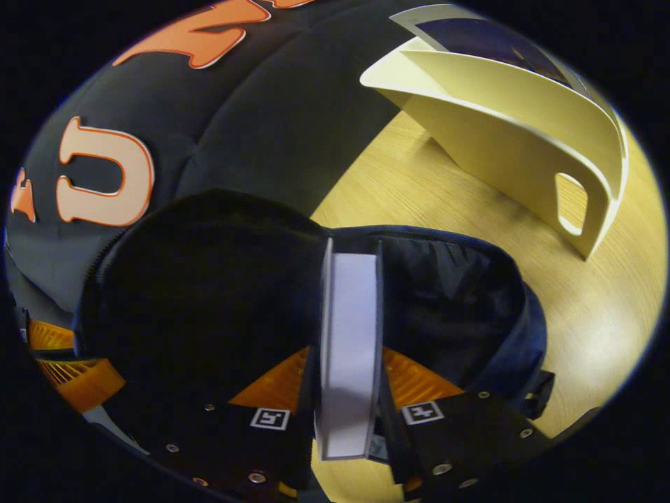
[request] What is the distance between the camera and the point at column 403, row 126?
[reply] I'd estimate 14.8 in.
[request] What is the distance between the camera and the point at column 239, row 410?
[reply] I'd estimate 2.3 in.
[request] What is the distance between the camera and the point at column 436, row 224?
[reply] I'd estimate 10.3 in.
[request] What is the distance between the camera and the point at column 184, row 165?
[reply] I'd estimate 12.3 in.
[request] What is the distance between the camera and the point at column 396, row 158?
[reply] I'd estimate 14.3 in.
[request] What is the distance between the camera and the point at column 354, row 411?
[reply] I'd estimate 3.7 in.
